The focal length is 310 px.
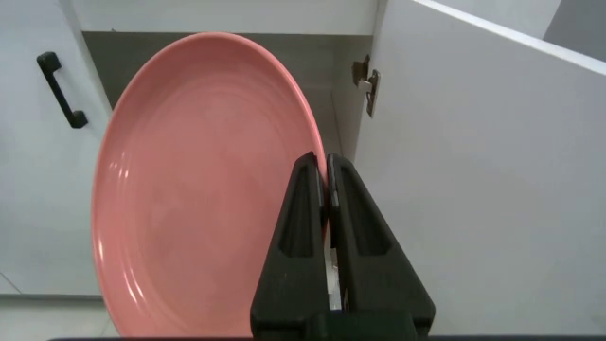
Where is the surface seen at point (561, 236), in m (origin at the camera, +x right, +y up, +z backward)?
(0.137, -0.033, -0.165)

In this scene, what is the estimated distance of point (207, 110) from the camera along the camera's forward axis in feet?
0.552

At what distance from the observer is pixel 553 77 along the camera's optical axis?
0.157 meters

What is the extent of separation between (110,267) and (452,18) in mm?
284

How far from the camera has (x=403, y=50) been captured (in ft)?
0.992

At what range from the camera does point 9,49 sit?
0.366 metres

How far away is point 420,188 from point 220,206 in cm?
20.0

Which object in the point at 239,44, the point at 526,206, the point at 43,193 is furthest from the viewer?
the point at 43,193

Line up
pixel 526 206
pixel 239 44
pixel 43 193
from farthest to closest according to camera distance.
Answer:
pixel 43 193, pixel 526 206, pixel 239 44

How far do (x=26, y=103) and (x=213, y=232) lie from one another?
0.425 metres

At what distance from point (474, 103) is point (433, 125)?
2.06 inches

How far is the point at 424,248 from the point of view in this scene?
298 millimetres

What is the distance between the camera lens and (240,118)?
0.526ft

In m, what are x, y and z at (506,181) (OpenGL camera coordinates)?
(0.128, -0.004, -0.195)

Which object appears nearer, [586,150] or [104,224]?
[586,150]

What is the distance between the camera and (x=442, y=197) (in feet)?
0.861

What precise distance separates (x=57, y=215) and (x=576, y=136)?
0.710 meters

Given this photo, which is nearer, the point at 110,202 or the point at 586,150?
the point at 586,150

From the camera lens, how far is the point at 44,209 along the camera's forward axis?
1.782ft

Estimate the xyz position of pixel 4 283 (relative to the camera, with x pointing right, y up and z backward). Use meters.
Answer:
(-0.698, -0.251, -0.711)

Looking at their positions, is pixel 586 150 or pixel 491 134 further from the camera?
pixel 491 134

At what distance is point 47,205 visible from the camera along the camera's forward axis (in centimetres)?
53.4

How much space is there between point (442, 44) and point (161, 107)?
21.1cm
